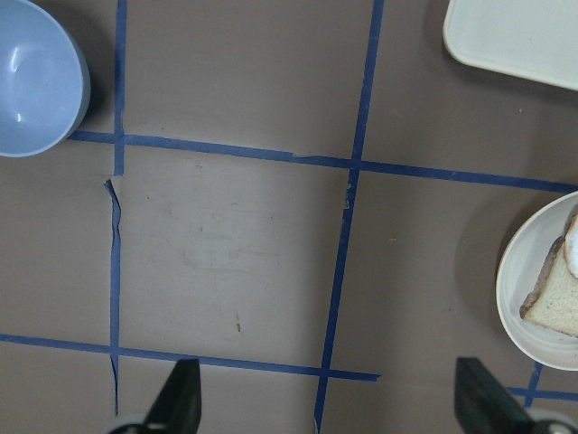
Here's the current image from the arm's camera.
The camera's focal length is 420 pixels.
Operator: How much distance separates the camera from the plate near column 553, row 348? Answer in inches. Tell me briefly.
Robot: Approximately 18.0 inches.
Operator: From fingertips to the bread near column 551, row 306, what's the distance? Answer in inches. Tell me briefly.
Robot: roughly 15.1 inches
Operator: Measure the sideways offset of the plate near column 553, row 348 from the jaws. Answer in inches. Tell me briefly.
Robot: Roughly 10.7 inches to the right.
